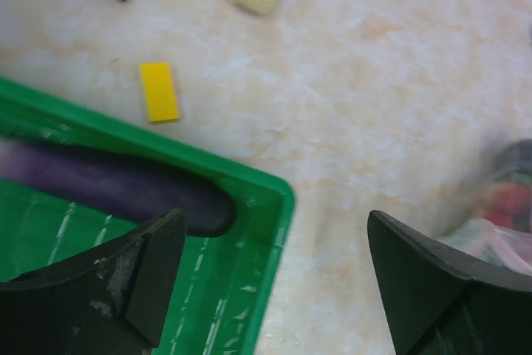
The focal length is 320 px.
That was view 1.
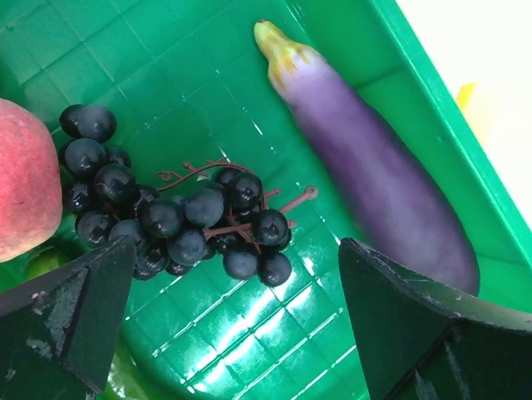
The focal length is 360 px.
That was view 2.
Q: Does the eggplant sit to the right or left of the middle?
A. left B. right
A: B
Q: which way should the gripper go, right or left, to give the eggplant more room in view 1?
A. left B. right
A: B
